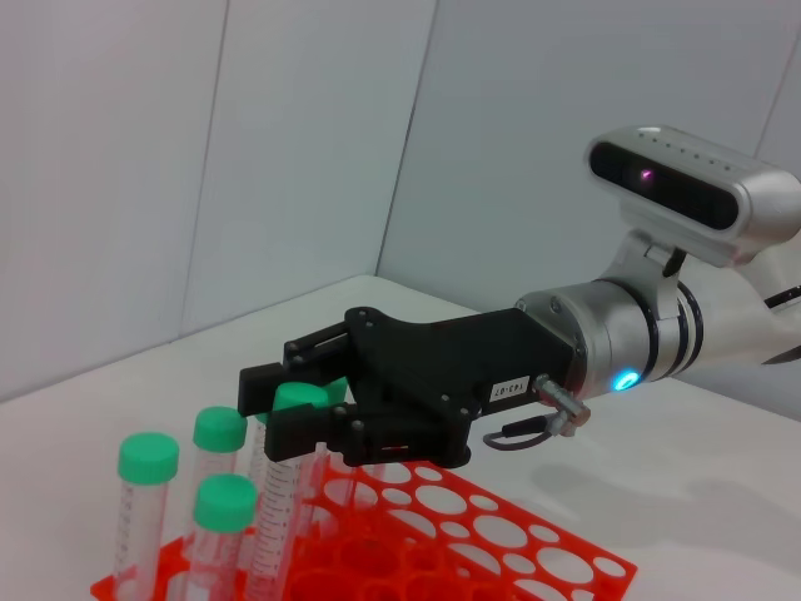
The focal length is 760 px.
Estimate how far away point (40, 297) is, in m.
0.51
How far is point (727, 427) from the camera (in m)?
0.78
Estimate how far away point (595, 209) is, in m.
0.92
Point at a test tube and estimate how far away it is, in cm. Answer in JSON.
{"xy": [227, 495], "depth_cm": 25.9}
